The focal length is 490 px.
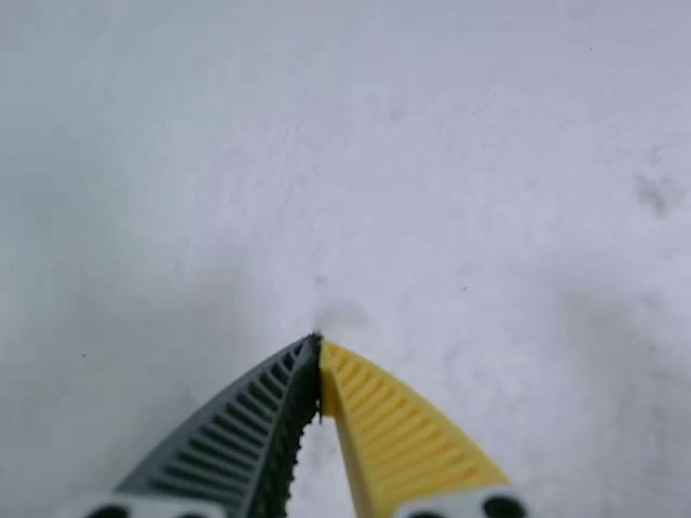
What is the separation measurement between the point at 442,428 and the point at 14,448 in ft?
0.484

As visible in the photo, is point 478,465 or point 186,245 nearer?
point 478,465

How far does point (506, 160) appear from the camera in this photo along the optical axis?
0.704 ft

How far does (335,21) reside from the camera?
0.789 ft

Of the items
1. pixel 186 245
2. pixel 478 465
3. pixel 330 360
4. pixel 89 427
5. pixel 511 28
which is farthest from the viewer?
pixel 511 28

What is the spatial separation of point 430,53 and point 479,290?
12.0cm

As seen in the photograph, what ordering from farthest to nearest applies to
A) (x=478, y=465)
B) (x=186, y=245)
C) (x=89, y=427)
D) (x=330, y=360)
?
(x=186, y=245) → (x=89, y=427) → (x=330, y=360) → (x=478, y=465)

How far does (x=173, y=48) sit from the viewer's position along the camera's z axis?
0.752 feet

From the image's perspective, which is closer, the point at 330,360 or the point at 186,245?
the point at 330,360

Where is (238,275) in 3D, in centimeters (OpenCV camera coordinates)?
(-4.2, 0.6, 18.8)

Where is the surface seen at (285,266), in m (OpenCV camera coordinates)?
(-0.024, 0.003, 0.191)

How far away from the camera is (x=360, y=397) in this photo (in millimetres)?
111

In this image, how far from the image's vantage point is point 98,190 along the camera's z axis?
0.199 meters

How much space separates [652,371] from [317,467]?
12.8 centimetres

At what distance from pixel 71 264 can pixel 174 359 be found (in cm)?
5.6

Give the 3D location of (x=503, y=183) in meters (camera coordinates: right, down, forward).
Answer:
(0.068, -0.033, 0.210)

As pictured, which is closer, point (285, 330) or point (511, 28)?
point (285, 330)

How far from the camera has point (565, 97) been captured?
0.752ft

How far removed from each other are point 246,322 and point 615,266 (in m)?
0.149

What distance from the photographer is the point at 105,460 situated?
16.2cm

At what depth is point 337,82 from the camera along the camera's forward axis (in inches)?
8.90

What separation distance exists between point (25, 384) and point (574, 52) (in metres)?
0.276

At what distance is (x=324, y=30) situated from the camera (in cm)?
23.8
